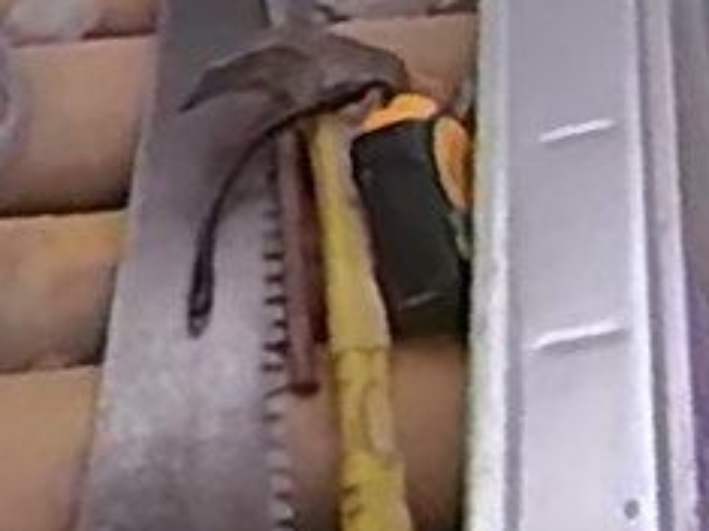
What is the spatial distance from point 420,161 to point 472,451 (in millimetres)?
116

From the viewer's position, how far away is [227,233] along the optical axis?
722 millimetres

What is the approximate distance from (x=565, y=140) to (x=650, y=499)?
163mm

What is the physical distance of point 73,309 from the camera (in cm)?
70.9

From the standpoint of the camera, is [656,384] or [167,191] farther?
[167,191]

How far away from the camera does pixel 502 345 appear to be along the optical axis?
25.32 inches

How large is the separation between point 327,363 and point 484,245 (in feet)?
0.22

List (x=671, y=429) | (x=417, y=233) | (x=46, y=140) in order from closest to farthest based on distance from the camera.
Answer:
(x=671, y=429), (x=417, y=233), (x=46, y=140)

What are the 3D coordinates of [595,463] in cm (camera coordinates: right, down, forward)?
(7.4, 6.1, 61.2)

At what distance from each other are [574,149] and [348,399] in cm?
12.6

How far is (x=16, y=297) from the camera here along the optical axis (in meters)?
0.71

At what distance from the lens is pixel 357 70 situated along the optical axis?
723mm

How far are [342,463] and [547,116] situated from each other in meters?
0.15

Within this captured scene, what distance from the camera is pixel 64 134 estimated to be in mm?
758

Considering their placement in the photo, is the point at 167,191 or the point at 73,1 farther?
the point at 73,1

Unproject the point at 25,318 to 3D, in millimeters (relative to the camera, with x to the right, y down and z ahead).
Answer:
(-114, 19, 710)

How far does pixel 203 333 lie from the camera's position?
0.69 meters

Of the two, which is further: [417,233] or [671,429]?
[417,233]

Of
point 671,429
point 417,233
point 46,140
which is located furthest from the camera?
point 46,140

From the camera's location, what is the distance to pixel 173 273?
705mm

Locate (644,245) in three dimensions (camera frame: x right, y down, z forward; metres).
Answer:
(0.095, -0.007, 0.650)

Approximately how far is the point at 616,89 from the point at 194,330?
0.561 ft

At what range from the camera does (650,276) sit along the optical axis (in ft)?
2.09
